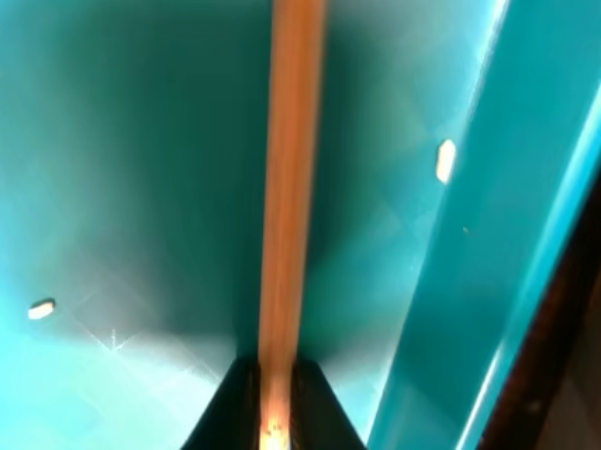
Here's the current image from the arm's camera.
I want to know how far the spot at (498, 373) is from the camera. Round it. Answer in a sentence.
It's roughly 0.08 m from the lens.
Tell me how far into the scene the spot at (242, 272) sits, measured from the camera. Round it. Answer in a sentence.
The camera is 0.09 m from the spot at (242, 272).
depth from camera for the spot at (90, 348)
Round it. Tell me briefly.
0.09 m.
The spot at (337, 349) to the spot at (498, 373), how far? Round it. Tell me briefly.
Around 0.03 m.
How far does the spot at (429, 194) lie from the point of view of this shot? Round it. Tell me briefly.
0.08 m, roughly.
